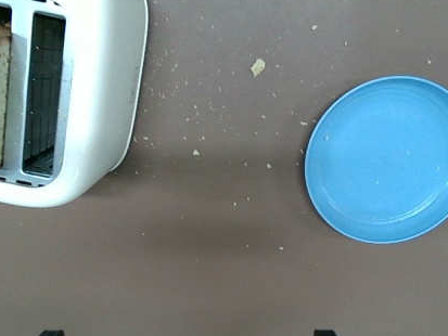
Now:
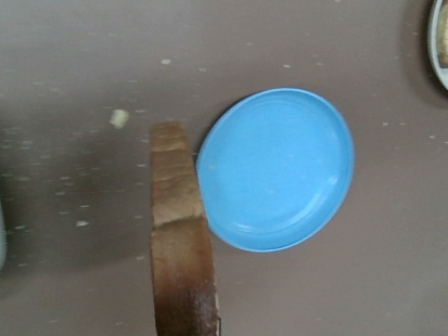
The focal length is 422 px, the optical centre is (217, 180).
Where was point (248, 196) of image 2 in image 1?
[354, 180]
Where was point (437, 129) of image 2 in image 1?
out of view
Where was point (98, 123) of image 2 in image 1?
[238, 66]
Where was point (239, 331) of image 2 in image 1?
[303, 315]
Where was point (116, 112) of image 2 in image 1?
[257, 61]
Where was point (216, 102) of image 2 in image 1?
[349, 78]
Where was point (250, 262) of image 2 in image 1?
[335, 248]
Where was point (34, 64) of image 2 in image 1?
[203, 0]
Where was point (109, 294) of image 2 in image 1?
[197, 228]
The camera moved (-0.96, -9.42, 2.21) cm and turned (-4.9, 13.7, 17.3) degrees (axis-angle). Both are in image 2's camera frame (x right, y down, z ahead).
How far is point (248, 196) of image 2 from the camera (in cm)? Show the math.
In image 1: (354, 180)
Lens distortion: small
Corrected for the turn = (354, 180) rotated by (4.9, -13.7, -17.3) degrees = (239, 121)
Parallax in y = 121 - 196 = -75 px
Pixels from centre = 121 - 180 = -59 px
Depth = (focal length · move down - pixels from centre · move ahead) / parallax = (422 · (-9.42) - (-59) · 2.21) / (-75) = (-3975.24 - (-130.39)) / (-75) = -3844.85 / (-75) = 51.3 cm
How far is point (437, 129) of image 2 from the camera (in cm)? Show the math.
In image 1: out of view, so can't triangulate
Depth ≈ 57.0 cm
